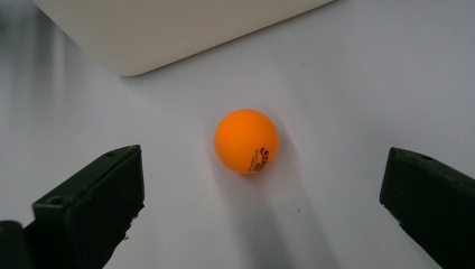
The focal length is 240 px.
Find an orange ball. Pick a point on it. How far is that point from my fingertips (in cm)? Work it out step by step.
Where the fingertips would meet: at (256, 148), depth: about 11.2 cm
Orange ball: at (247, 140), depth: about 13.8 cm
Forward = object depth - fingertip depth = 13.8 - 11.2 = 2.6 cm
Right of the fingertips: about -0.3 cm
Down from the fingertips: about -0.3 cm
Total distance = sqrt(forward^2 + right^2 + down^2) = sqrt(2.6^2 + (-0.3)^2 + (-0.3)^2) = 2.6 cm
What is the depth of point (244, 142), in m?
0.138
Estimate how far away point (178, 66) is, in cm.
21.5
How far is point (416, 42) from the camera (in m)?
0.194
